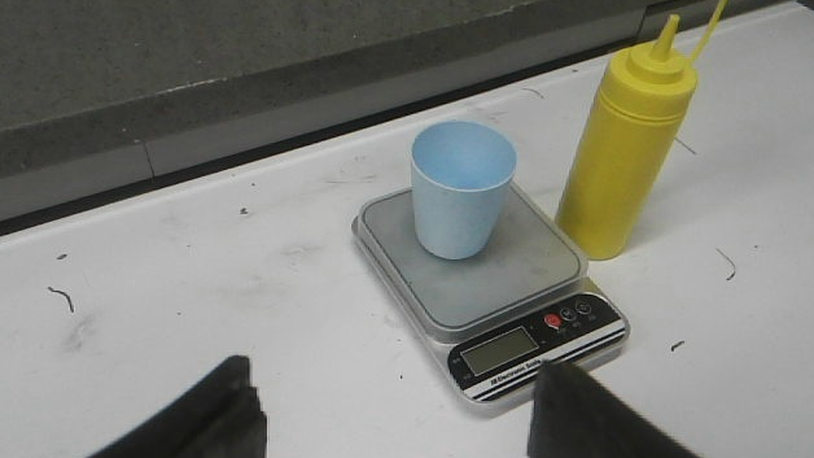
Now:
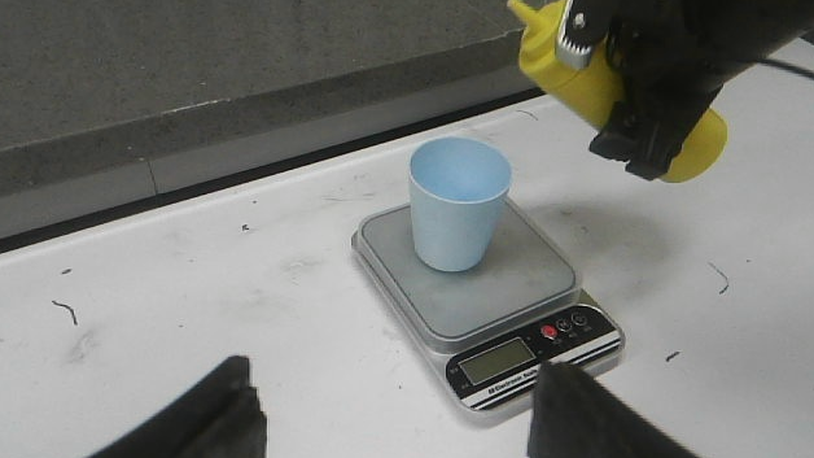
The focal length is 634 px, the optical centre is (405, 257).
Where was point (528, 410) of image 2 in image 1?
[530, 402]
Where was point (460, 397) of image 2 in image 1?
[462, 388]
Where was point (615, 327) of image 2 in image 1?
[619, 316]
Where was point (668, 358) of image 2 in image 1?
[672, 348]
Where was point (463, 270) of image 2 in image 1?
[465, 258]
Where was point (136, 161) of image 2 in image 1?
[131, 143]
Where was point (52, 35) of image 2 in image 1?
[42, 12]
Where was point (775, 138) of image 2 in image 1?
[785, 118]
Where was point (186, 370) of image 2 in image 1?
[184, 359]
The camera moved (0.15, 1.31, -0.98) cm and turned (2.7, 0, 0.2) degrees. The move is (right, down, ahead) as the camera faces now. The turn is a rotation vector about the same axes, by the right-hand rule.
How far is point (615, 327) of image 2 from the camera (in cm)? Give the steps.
Match in image 1: (619, 316)
Lens distortion: small
Corrected for the turn = (619, 316) rotated by (-2.7, 0, -0.2) degrees = (620, 346)
Disparity in y = 346 - 327 = 19 px
Pixels from centre = 346 - 257 = 89 px
Depth = (focal length · move down - pixels from centre · move ahead) / disparity = (634 · 1.31 - 89 · (-0.98)) / 19 = (830.54 - (-87.22)) / 19 = 917.76 / 19 = 48.3 cm
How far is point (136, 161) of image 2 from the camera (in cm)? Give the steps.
Match in image 1: (131, 143)
Lens distortion: small
Corrected for the turn = (131, 143) rotated by (-2.7, 0, -0.2) degrees = (133, 175)
Disparity in y = 175 - 161 = 14 px
Pixels from centre = 175 - 257 = -82 px
Depth = (focal length · move down - pixels from centre · move ahead) / disparity = (634 · 1.31 - (-82) · (-0.98)) / 14 = (830.54 - 80.36) / 14 = 750.18 / 14 = 53.6 cm
